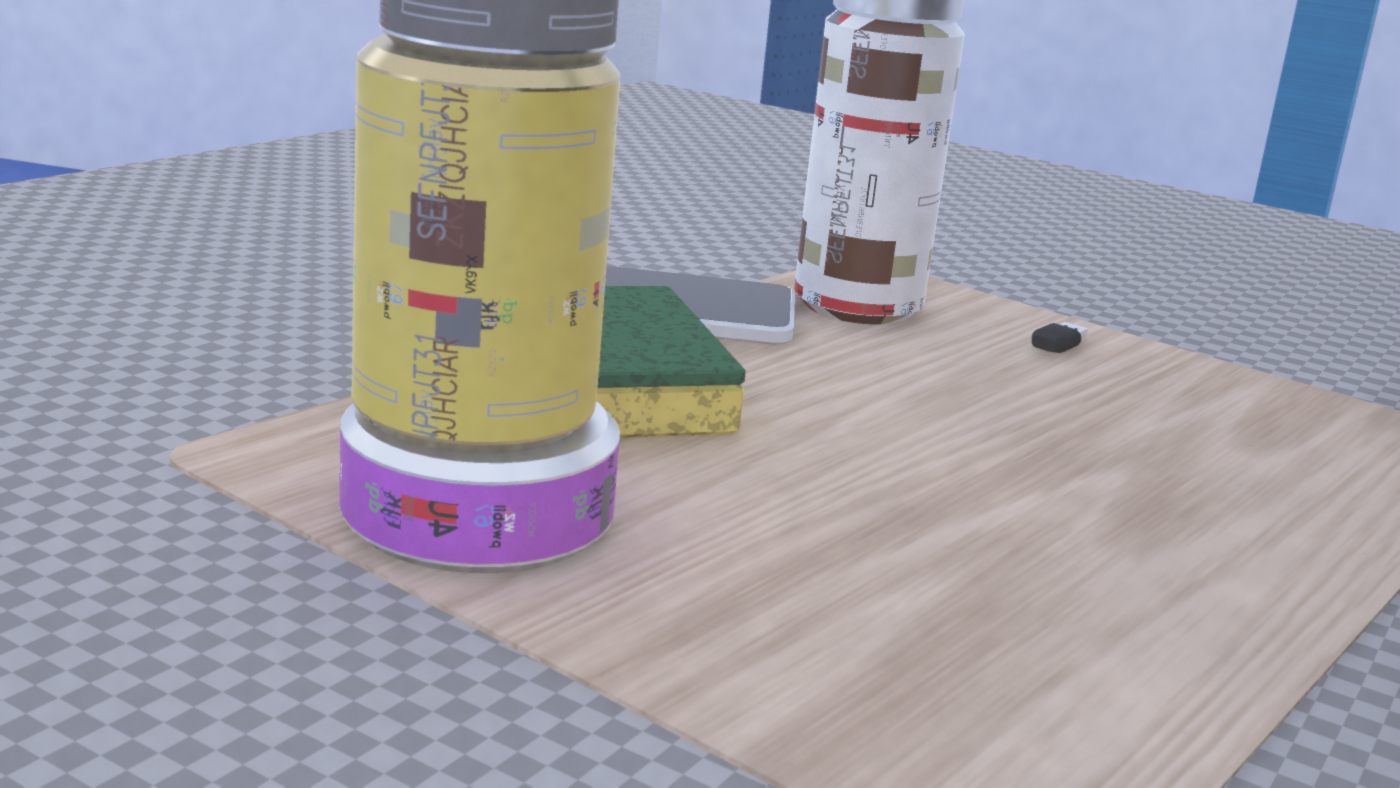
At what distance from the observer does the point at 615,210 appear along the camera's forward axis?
0.877 metres

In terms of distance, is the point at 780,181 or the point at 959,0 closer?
the point at 959,0

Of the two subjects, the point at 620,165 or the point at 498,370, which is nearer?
the point at 498,370

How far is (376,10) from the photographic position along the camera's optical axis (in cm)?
347.5

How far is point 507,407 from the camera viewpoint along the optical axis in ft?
1.455

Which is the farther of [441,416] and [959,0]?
[959,0]

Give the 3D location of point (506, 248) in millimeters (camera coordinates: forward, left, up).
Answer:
(426, 53, 40)

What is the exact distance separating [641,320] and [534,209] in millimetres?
186

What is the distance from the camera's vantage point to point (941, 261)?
0.839 metres

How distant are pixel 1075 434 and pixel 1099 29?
9.037ft

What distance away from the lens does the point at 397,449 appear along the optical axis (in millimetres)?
448

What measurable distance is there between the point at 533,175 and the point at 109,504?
0.175m

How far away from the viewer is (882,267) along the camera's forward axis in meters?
0.701

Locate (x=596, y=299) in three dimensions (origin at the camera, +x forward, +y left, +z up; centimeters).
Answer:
(45.7, 3.0, 2.8)

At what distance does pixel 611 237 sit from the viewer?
0.823 metres

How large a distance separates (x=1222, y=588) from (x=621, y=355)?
0.724ft

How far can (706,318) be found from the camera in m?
0.675
